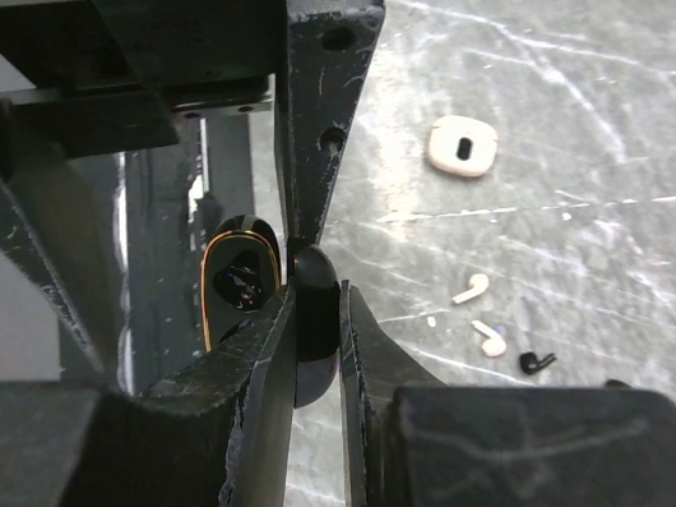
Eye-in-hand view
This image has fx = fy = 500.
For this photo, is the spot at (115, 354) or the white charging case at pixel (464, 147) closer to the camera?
the spot at (115, 354)
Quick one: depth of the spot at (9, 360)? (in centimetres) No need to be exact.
~38 centimetres
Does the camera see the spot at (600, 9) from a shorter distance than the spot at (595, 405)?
no
